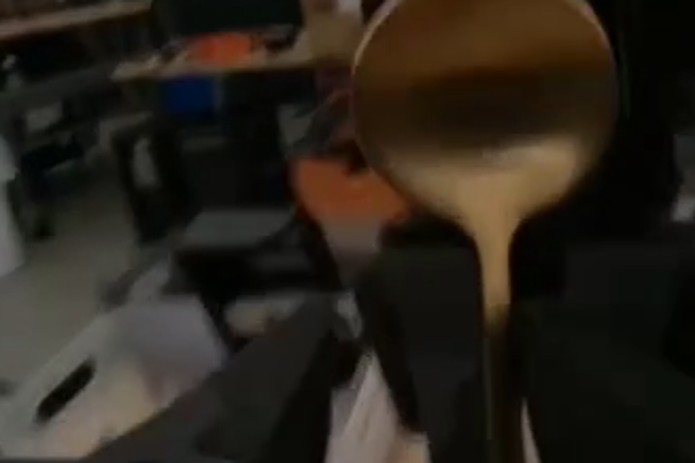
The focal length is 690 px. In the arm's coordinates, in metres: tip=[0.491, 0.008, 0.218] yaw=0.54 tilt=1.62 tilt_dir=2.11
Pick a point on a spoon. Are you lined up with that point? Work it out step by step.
Spoon: at (483, 60)
Going straight down, the gripper lands at: (445, 415)
Offset right in the image ≈ 0.012 m
Offset up in the image ≈ 0.022 m
Image right, in the arm's axes = (cos(yaw), sin(yaw)) = (cos(0.54), sin(0.54)) = (0.858, 0.514)
Image up, in the arm's axes = (-sin(yaw), cos(yaw)) = (-0.514, 0.858)
Move = offset right · image right + offset up · image up = 0.012 · (0.858, 0.514) + 0.022 · (-0.514, 0.858) = (-0.001, 0.025) m
Target = tip + move = (0.491, 0.008) + (-0.001, 0.025) = (0.490, 0.033) m
Distance to move = √((-0.001)² + 0.025²) = 0.025 m
Lined up (within 0.02 m)? 0.025 ≥ 0.02, so no
